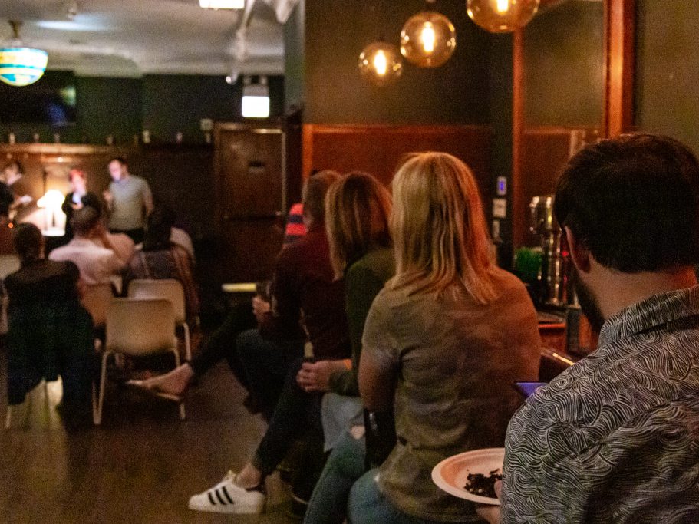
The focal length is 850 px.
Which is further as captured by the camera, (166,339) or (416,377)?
(166,339)

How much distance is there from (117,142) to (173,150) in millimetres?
895

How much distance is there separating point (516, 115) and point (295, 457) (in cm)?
309

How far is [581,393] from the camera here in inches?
39.7

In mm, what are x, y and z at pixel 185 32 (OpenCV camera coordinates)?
(-1739, -2429, 8987)

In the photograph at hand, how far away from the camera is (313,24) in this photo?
20.7 ft

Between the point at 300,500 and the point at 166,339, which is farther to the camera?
the point at 166,339

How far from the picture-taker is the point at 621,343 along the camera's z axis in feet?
3.40

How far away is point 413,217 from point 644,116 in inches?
83.6

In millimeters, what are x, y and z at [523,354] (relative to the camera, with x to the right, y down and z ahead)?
(441, 233, 2158)

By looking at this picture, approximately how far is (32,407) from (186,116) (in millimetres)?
7153

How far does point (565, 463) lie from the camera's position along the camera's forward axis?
3.30ft

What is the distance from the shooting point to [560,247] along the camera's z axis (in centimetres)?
346

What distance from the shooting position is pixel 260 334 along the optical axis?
3.90m

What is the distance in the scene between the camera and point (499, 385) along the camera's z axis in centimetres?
212

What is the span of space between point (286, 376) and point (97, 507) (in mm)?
1096

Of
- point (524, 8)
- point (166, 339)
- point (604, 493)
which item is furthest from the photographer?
point (166, 339)

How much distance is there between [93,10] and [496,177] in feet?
13.4

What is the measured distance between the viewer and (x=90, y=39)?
31.1 feet

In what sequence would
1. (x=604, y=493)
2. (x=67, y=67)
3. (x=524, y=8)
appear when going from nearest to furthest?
(x=604, y=493), (x=524, y=8), (x=67, y=67)

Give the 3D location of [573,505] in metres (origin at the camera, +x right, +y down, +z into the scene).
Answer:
(0.27, 0.29, 1.01)

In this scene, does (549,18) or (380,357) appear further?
(549,18)

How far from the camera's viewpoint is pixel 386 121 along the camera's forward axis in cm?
650
